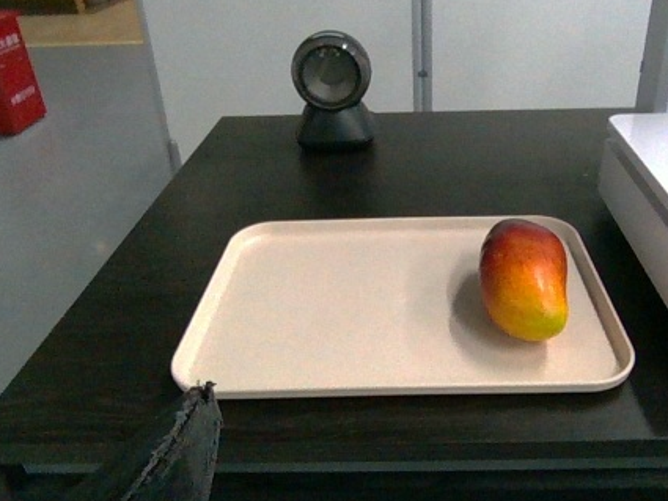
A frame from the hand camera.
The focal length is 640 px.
1. How do the dark red mango at pixel 525,278 and the beige tray at pixel 352,308 compare, which is closer to the camera?
The dark red mango
2. Compare the round black scanner at pixel 332,88 with the surface at 190,220: which one is closer to the camera?
The surface at 190,220
3. How much more remote from the camera is the surface at 277,157 than the surface at 401,228?
Roughly 17.8 cm
4. Need to know the nearer one: the surface at 627,187 or the surface at 222,399.
The surface at 222,399
5. Along the optical axis, what's the offset from the surface at 359,497 to the surface at 646,110?
Roughly 28.4 cm
6. Now find how far the dark red mango at pixel 525,278 is from the beige tray at pixel 352,308.
Roughly 13.8 cm
